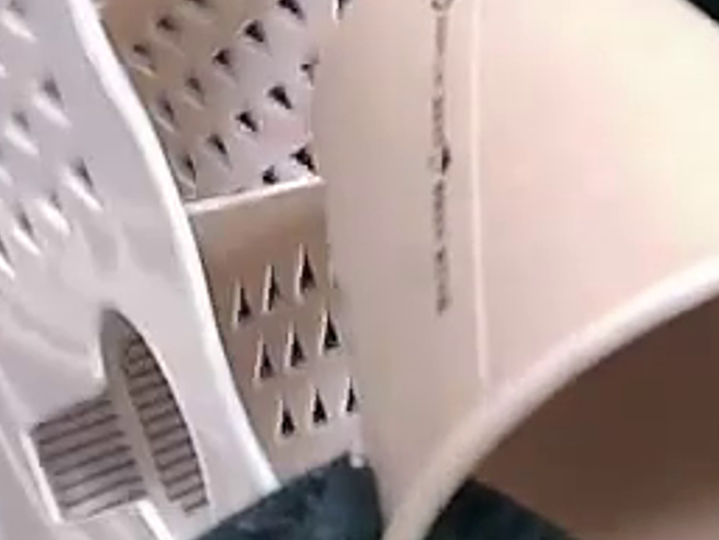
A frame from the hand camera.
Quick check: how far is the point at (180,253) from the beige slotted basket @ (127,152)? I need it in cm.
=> Approx. 2.0 centimeters.
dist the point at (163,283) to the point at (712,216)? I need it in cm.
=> Approx. 12.5 centimeters.
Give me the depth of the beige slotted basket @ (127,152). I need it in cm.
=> Approx. 21.5 centimeters.
